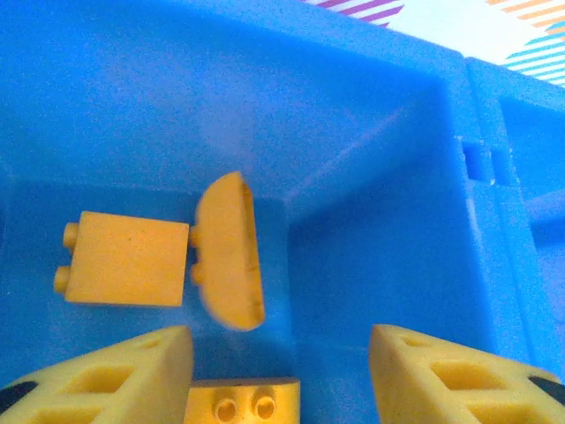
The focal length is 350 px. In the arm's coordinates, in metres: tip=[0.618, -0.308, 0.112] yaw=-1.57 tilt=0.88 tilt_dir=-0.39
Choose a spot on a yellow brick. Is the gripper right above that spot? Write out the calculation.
Yellow brick: pixel (128, 260)
Going straight down, the gripper lands at: (211, 341)
Error right in the picture ≈ -0.040 m
Error up in the picture ≈ 0.027 m
Picture right, in the arm's axes = (cos(yaw), sin(yaw)) = (cos(-1.57), sin(-1.57)) = (0.001, -1.000)
Picture up, in the arm's axes = (-sin(yaw), cos(yaw)) = (1.000, 0.001)
Move = error right × picture right + error up × picture up = -0.040 × (0.001, -1.000) + 0.027 × (1.000, 0.001) = (0.027, 0.040) m
Target = tip + move = (0.618, -0.308) + (0.027, 0.040) = (0.645, -0.268) m
Length of the move = √(0.027² + 0.040²) = 0.048 m
Lined up (within 0.02 m)? 0.048 ≥ 0.02, so no
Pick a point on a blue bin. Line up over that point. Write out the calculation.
Blue bin: pixel (344, 118)
Going straight down, the gripper lands at: (211, 341)
Error right in the picture ≈ 0.016 m
Error up in the picture ≈ 0.066 m
Picture right, in the arm's axes = (cos(yaw), sin(yaw)) = (cos(-1.57), sin(-1.57)) = (0.001, -1.000)
Picture up, in the arm's axes = (-sin(yaw), cos(yaw)) = (1.000, 0.001)
Move = error right × picture right + error up × picture up = 0.016 × (0.001, -1.000) + 0.066 × (1.000, 0.001) = (0.066, -0.016) m
Target = tip + move = (0.618, -0.308) + (0.066, -0.016) = (0.684, -0.324) m
Length of the move = √(0.066² + (-0.016)²) = 0.068 m
Lined up to begin with (within 0.02 m)? 0.068 ≥ 0.02, so no
